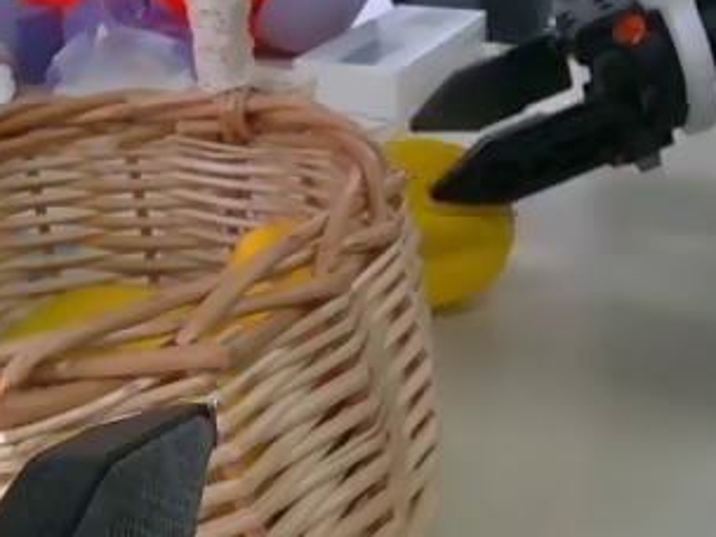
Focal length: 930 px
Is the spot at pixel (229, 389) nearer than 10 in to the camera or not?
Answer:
yep
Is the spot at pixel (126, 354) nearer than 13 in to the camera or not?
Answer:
yep
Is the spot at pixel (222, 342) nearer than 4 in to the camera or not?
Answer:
nope
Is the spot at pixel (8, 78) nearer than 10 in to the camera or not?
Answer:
nope
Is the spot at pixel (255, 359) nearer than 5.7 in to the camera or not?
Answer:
nope
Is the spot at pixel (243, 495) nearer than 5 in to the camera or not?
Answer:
nope
